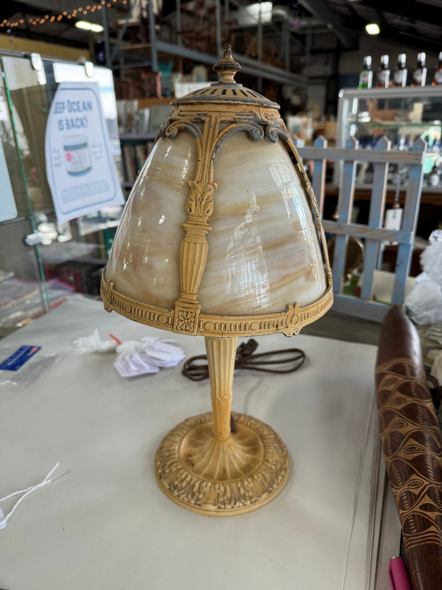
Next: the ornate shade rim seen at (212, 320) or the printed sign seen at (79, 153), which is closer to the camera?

The ornate shade rim

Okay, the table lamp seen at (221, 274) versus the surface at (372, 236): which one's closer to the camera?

The table lamp seen at (221, 274)

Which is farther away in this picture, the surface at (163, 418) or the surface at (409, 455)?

The surface at (163, 418)

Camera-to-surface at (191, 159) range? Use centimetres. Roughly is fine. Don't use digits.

Forty-six centimetres

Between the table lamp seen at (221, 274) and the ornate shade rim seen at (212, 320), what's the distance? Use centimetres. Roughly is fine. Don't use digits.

Four centimetres

